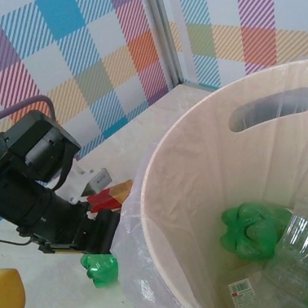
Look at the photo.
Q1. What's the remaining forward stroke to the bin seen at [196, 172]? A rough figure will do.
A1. approximately 20 centimetres

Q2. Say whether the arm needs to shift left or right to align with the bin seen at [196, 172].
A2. right

